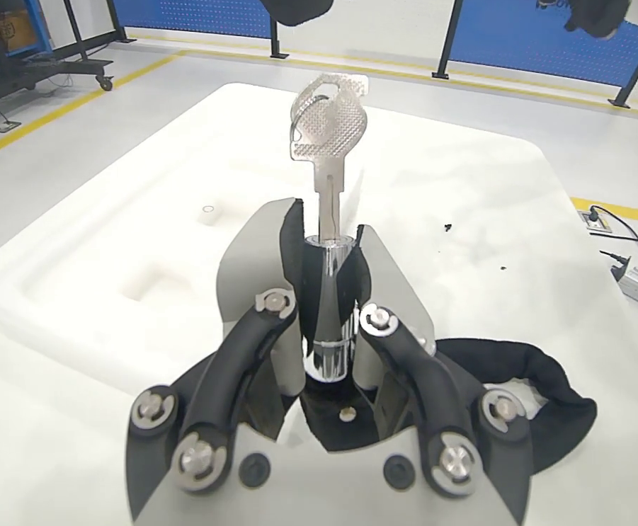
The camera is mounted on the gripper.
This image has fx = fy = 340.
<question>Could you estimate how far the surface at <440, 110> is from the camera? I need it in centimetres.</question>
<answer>About 219.8cm.</answer>
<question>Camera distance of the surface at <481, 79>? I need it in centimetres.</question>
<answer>Roughly 262.4cm from the viewpoint.</answer>
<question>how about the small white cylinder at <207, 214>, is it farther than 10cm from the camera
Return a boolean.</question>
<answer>true</answer>
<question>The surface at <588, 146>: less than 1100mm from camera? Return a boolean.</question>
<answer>false</answer>
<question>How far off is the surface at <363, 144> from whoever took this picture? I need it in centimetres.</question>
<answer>That's 51.0cm.</answer>
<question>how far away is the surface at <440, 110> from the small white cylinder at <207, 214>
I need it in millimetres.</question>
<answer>About 2326mm apart.</answer>
